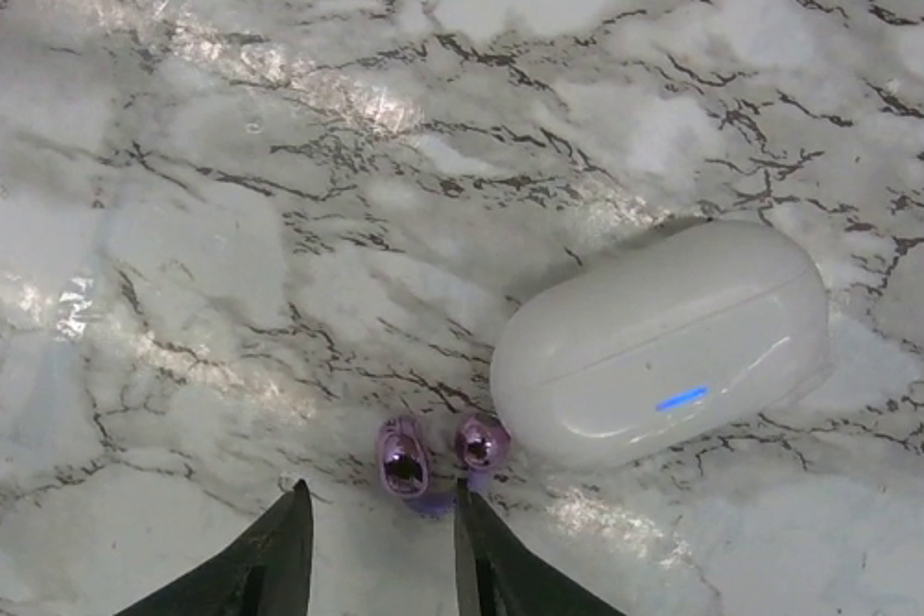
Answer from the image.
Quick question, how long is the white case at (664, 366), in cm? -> 6.6 centimetres
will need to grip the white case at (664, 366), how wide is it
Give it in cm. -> 3.9 centimetres
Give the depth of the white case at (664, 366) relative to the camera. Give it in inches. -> 5.4 inches
